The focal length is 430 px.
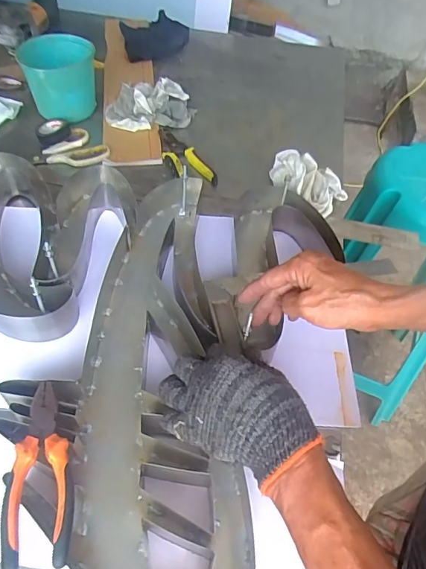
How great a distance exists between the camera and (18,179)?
640 mm

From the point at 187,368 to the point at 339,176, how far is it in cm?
49.8

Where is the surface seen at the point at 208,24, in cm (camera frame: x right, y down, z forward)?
(-2.5, -130.0, 217.7)

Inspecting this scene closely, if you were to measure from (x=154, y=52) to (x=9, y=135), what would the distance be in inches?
16.40

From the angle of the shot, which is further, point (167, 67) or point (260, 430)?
point (167, 67)

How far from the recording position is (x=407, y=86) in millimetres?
2280

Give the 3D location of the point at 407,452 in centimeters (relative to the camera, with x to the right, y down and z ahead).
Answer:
(55.1, 47.7, 121.3)

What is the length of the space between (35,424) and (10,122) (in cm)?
63.7

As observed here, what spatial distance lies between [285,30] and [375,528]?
2128mm

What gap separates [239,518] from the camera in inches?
15.75

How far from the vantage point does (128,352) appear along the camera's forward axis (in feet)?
1.67

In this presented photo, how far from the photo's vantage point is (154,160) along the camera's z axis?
0.75 meters

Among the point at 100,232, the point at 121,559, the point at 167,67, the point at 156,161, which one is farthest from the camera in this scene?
the point at 167,67

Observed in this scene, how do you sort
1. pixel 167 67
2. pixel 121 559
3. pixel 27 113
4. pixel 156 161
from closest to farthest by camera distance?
pixel 121 559, pixel 156 161, pixel 27 113, pixel 167 67

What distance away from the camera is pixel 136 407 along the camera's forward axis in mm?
465

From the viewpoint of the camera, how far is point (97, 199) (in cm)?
64.1

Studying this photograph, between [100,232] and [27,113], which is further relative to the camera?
[27,113]

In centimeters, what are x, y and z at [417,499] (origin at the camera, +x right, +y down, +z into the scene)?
(20.8, 21.9, 43.4)

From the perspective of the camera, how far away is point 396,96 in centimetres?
225.7

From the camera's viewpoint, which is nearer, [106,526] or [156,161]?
[106,526]

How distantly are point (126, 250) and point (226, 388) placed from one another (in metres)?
0.31

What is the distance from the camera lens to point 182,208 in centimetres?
65.5

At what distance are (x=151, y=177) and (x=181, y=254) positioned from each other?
0.615 feet
